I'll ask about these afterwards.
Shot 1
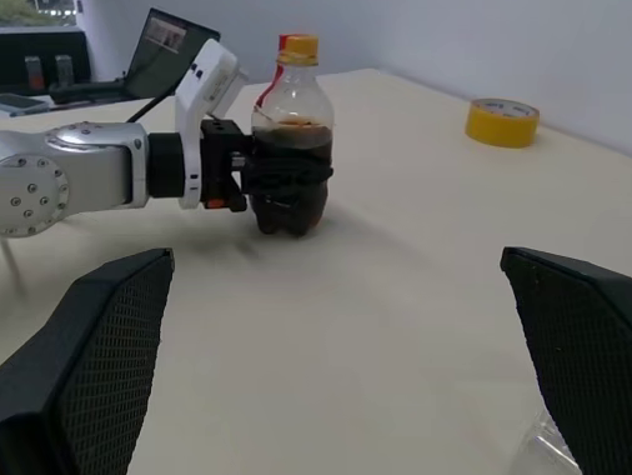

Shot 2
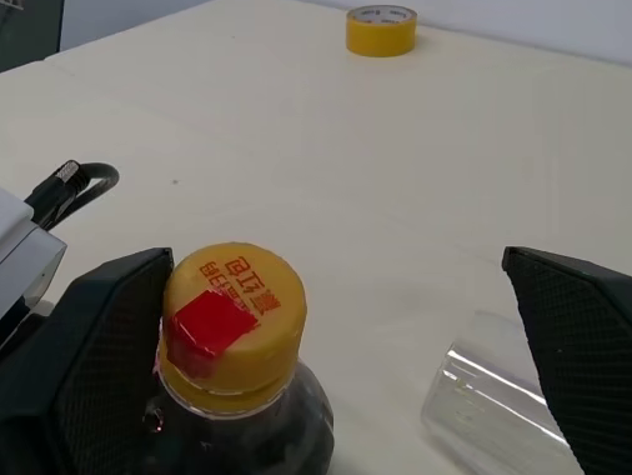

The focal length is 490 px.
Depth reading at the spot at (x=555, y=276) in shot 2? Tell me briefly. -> 8.8 cm from the camera.
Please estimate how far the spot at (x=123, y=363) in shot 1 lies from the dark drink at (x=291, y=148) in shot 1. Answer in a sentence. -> My estimate is 30.0 cm.
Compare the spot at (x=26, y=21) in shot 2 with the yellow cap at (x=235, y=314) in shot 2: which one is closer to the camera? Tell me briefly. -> The yellow cap at (x=235, y=314) in shot 2.
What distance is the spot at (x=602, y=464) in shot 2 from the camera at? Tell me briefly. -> 7.6 cm from the camera.
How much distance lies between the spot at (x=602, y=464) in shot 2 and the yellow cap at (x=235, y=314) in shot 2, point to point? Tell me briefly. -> Roughly 6.3 cm in a straight line.
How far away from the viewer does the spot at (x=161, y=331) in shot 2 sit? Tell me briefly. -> Depth: 9.6 cm.
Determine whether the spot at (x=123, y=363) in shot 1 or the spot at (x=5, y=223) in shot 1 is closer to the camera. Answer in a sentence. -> It looks like the spot at (x=123, y=363) in shot 1 is nearer.
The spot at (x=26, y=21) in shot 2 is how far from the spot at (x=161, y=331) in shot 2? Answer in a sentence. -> The distance is about 98.4 cm.
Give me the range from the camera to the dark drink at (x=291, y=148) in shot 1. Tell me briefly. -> 36.2 cm or so.
